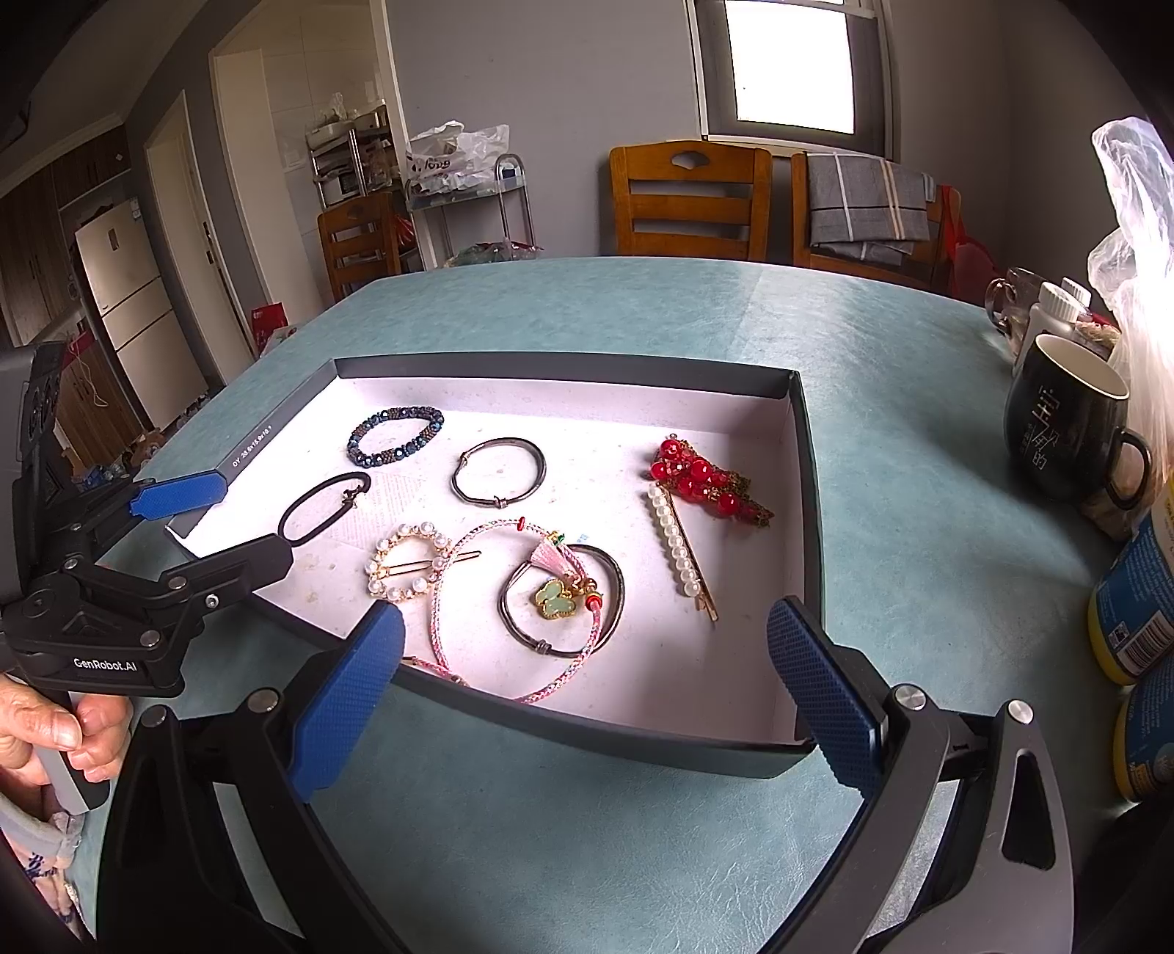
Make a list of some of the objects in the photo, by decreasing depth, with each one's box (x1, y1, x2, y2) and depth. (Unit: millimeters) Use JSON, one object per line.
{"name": "wooden chair", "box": [318, 191, 401, 303], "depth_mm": 1351}
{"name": "clear plastic bag", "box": [443, 241, 542, 268], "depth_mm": 1097}
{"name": "wooden chair", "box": [610, 141, 772, 262], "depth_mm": 930}
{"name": "clear plastic bag", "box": [406, 120, 509, 194], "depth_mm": 894}
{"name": "wooden chair", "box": [790, 153, 960, 294], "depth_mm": 717}
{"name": "dark beaded bracelet", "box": [346, 406, 444, 468], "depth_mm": 248}
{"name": "red beaded hair clip", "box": [649, 434, 774, 527], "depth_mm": 201}
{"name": "pearl hair clip", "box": [365, 522, 479, 603], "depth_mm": 183}
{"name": "pearl hair clip", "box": [647, 483, 718, 623], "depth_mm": 169}

